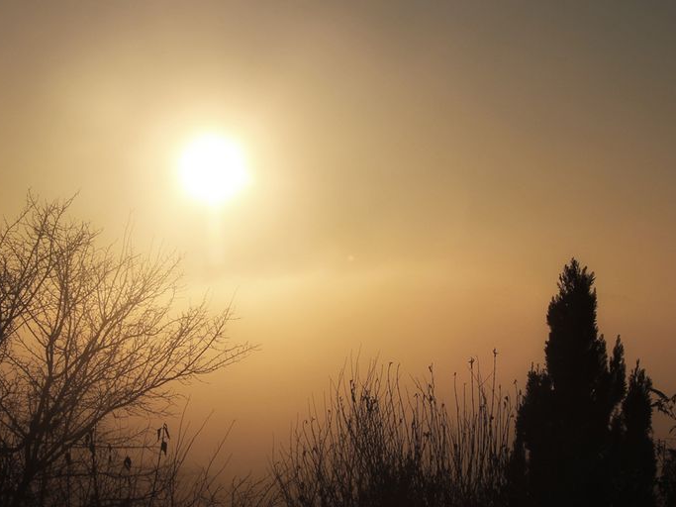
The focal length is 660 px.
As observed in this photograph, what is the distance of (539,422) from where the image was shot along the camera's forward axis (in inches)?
422

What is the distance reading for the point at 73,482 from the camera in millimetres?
18438

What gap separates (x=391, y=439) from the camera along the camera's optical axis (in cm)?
896

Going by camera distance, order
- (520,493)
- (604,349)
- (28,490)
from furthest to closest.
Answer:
(604,349) → (28,490) → (520,493)

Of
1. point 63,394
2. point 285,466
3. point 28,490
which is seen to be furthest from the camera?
point 63,394

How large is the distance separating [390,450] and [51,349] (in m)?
17.1

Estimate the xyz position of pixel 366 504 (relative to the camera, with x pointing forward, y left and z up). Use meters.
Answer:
(8.78, -0.37, -3.34)

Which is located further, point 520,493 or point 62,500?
point 62,500

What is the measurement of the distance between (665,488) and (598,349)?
23.3 meters

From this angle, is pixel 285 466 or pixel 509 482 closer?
pixel 509 482

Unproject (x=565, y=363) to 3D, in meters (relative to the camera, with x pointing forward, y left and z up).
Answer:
(28.48, -9.58, -4.66)

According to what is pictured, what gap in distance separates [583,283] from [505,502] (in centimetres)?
2274

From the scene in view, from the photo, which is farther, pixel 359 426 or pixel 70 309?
pixel 70 309

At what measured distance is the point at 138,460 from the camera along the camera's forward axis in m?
21.0

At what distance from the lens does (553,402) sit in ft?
85.3

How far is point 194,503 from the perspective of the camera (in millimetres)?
13407

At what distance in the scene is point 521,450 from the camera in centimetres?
881

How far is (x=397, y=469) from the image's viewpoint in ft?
29.3

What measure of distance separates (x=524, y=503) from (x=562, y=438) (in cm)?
98

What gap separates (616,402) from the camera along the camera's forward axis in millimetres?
28373

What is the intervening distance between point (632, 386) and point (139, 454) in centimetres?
1624

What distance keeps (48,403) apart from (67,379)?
963 millimetres

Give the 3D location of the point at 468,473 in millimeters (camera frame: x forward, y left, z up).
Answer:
(7991, -1555, -2640)
